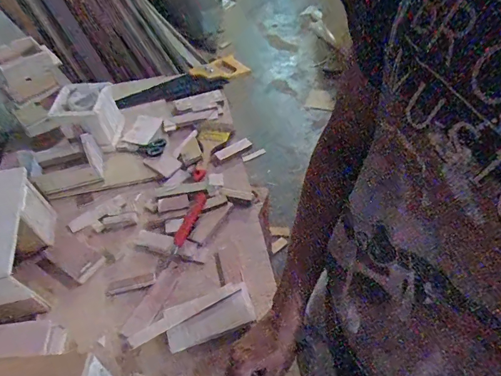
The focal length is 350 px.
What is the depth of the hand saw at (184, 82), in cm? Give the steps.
Opposite edges: (121, 109), (242, 63)
True size ≈ 33.5 cm
Size in pixels = √((242 − 121)² + (109 − 63)²) = 129 px
Distance = focal length × true size / size in pixels = 350 × 33.5 / 129 = 90.9 cm
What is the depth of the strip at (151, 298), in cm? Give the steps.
Opposite edges: (180, 263), (125, 339)
True size ≈ 15.5 cm
Size in pixels = √((180 − 125)² + (339 − 263)²) = 94 px
Distance = focal length × true size / size in pixels = 350 × 15.5 / 94 = 57.7 cm
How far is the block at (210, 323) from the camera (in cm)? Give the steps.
Opposite edges: (170, 351), (251, 300)
True size ≈ 15.0 cm
Size in pixels = √((251 − 170)² + (351 − 300)²) = 96 px
Distance = focal length × true size / size in pixels = 350 × 15.0 / 96 = 54.7 cm
